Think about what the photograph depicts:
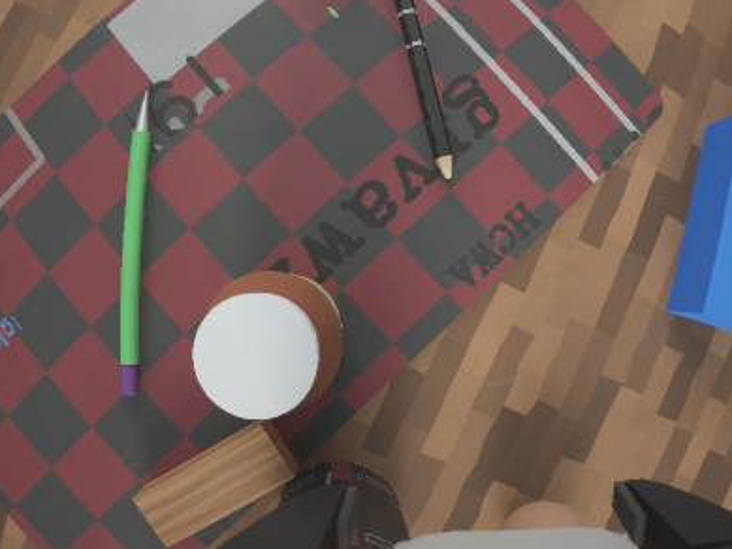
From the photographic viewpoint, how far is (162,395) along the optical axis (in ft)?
0.839

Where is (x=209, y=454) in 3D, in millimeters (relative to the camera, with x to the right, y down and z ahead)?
(-64, 72, 239)

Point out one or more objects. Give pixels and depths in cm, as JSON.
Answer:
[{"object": "bottle", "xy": [268, 345], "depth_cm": 14.5}, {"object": "block", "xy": [217, 482], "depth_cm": 23.7}, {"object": "pen", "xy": [134, 252], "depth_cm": 24.9}, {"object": "pencil", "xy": [416, 53], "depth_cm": 25.5}]

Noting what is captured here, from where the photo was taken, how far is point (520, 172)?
26.4 centimetres

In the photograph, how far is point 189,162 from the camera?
25.8 cm

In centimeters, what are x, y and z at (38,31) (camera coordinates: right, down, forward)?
(-16.1, -11.3, 25.6)

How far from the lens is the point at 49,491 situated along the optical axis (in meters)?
0.252

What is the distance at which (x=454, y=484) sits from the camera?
262mm

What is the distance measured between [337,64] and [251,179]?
63 millimetres

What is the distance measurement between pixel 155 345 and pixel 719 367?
26.3 centimetres

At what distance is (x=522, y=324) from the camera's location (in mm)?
264

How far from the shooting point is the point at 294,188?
260 millimetres

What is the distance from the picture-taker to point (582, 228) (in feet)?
0.874
